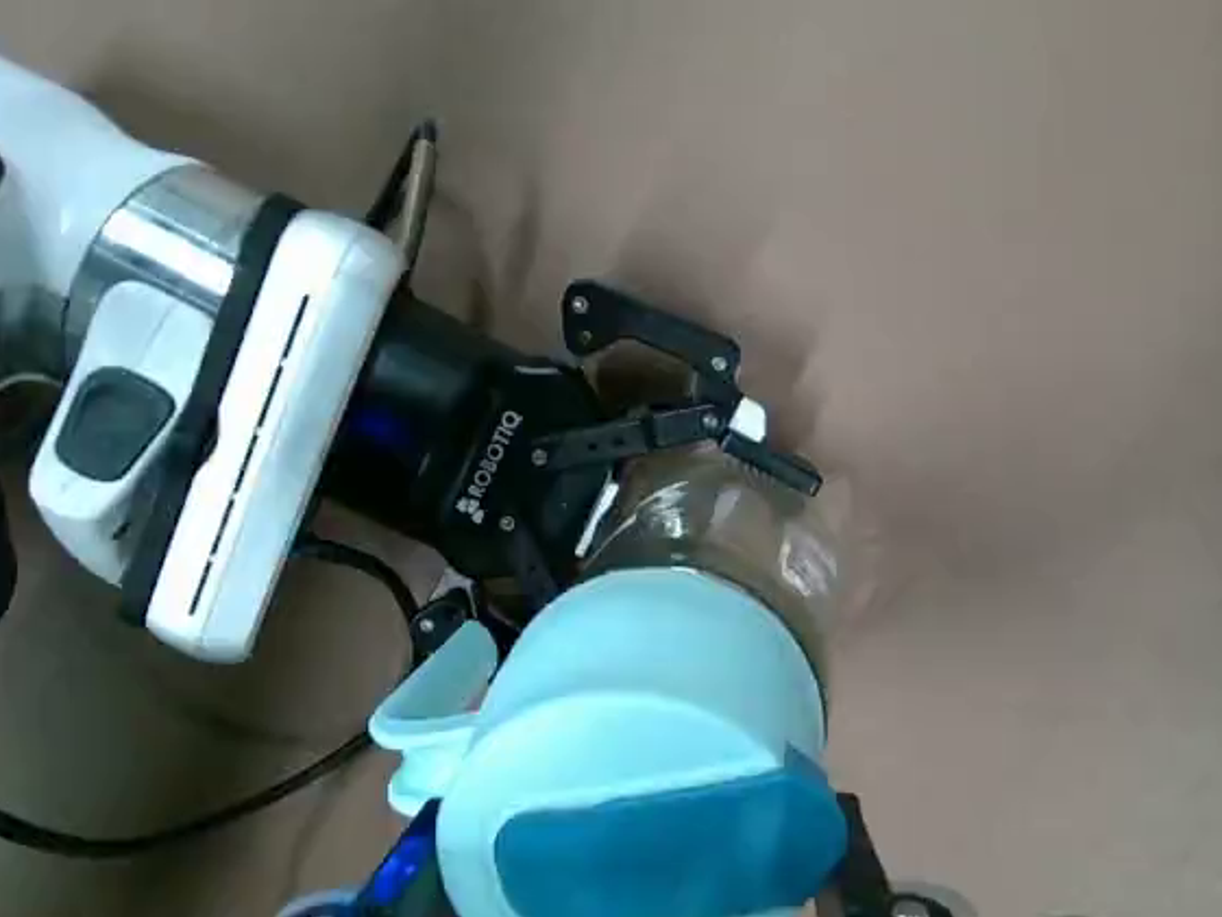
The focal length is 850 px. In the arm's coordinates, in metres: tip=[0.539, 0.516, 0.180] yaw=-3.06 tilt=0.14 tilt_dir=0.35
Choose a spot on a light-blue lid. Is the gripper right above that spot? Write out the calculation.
Light-blue lid: at (637, 807)
Where the gripper would land: (644, 821)
Offset right in the image ~ 0.006 m
Offset up in the image ~ 0.020 m
Image right, in the arm's axes = (cos(yaw), sin(yaw)) = (cos(-3.06), sin(-3.06)) = (-0.997, -0.082)
Image up, in the arm's axes = (-sin(yaw), cos(yaw)) = (0.082, -0.997)
Move = offset right * image right + offset up * image up = 0.006 * (-0.997, -0.082) + 0.020 * (0.082, -0.997) = (-0.004, -0.020) m
Goal = tip + move = (0.539, 0.516) + (-0.004, -0.020) = (0.535, 0.496) m
Distance to move = sqrt((-0.004)**2 + (-0.020)**2) = 0.02040 m
Lined up (within 0.02 m)? 0.02040 >= 0.02, so no
